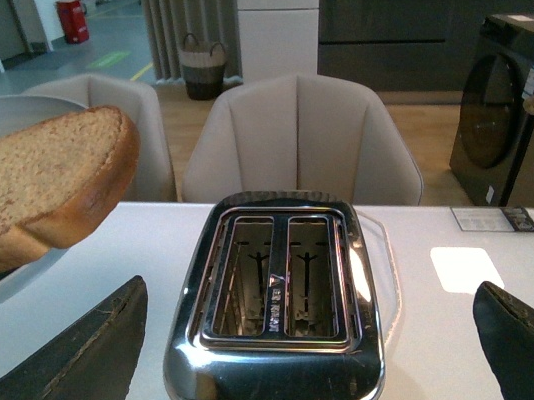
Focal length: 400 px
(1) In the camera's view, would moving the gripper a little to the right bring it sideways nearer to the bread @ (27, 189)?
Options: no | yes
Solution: no
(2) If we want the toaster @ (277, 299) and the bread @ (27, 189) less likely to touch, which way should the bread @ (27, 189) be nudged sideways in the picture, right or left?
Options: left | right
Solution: left
